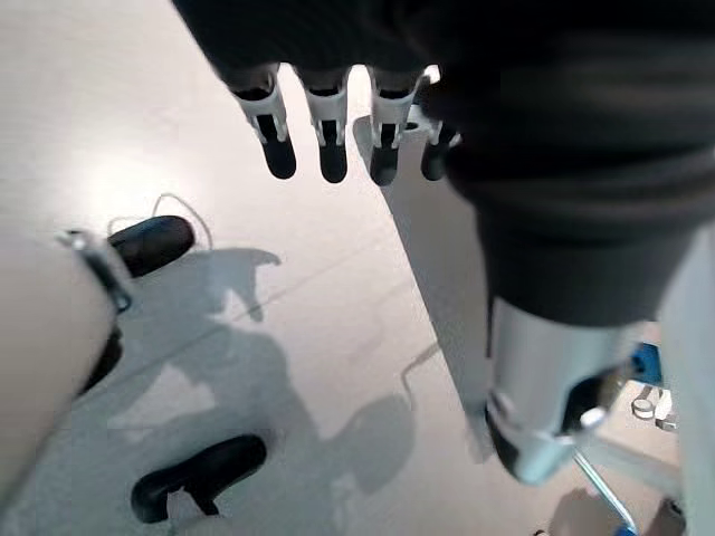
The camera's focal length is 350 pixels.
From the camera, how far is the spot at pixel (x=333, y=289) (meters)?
0.536
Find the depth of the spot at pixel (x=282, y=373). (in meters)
0.511
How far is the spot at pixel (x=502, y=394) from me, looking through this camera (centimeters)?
10.2
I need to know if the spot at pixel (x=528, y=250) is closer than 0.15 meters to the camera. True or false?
true
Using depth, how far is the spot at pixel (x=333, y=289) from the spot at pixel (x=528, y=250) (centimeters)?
46.9
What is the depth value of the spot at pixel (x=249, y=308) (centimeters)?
49.2
